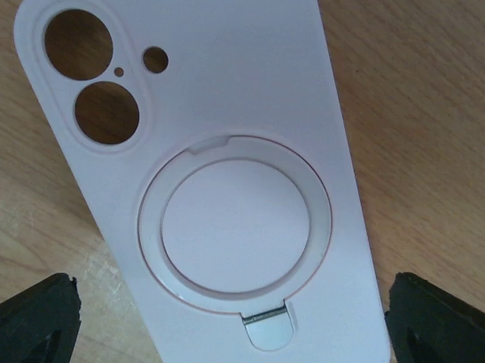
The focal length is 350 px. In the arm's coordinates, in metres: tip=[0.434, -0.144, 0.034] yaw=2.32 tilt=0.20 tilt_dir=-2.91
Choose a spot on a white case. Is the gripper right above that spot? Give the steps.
White case: at (227, 212)
Where the gripper would land: (229, 273)
Gap right in the image ≈ -0.001 m
Gap up in the image ≈ 0.020 m
Image right, in the arm's axes = (cos(yaw), sin(yaw)) = (cos(2.32), sin(2.32)) = (-0.681, 0.732)
Image up, in the arm's axes = (-sin(yaw), cos(yaw)) = (-0.732, -0.681)
Move = gap right × image right + gap up × image up = -0.001 × (-0.681, 0.732) + 0.020 × (-0.732, -0.681) = (-0.014, -0.014) m
Goal = tip + move = (0.434, -0.144) + (-0.014, -0.014) = (0.420, -0.158) m
Length of the move = √((-0.014)² + (-0.014)²) = 0.01980 m
Lined up (within 0.02 m)? 0.01980 < 0.02, so yes
